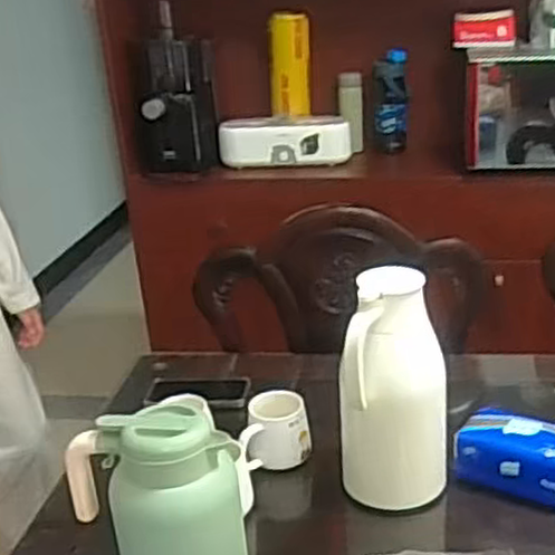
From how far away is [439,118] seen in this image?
230.7cm

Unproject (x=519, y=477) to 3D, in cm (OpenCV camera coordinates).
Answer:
(32.6, 26.9, 106.1)

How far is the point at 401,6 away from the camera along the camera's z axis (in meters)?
2.245

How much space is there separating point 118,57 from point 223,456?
1.481 metres

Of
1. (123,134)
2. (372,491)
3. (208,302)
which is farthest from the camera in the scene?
(123,134)

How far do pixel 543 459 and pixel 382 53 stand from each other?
1.559m

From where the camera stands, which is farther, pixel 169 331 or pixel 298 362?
pixel 169 331

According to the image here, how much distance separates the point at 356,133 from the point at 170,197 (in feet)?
1.898

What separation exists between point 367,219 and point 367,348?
2.075 ft

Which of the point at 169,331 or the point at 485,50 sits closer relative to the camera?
the point at 485,50

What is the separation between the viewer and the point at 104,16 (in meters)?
2.090

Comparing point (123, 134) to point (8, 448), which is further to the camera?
point (123, 134)

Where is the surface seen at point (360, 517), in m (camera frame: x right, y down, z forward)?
(0.116, 0.339, 1.127)

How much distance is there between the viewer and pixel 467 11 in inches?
86.02

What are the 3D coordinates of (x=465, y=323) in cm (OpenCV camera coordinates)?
(36.7, 8.9, 156.9)

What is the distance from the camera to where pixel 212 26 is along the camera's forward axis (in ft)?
7.929

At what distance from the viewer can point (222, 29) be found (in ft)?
7.936

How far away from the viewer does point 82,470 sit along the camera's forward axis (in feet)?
2.932

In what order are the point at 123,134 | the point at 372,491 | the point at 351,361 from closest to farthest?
the point at 351,361
the point at 372,491
the point at 123,134

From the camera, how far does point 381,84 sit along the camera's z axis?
2330mm

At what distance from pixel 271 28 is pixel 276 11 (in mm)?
64

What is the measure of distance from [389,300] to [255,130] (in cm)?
128.6

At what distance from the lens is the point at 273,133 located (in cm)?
220.1
